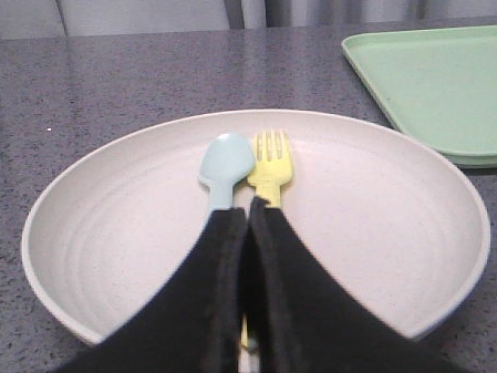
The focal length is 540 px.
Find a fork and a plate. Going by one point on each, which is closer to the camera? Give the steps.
Fork: at (272, 171), depth ≈ 30.6 cm
Plate: at (383, 209), depth ≈ 27.7 cm
Depths: 27.7 < 30.6
Closer: plate
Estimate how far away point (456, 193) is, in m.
0.253
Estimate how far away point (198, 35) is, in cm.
62.8
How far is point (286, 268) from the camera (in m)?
0.090
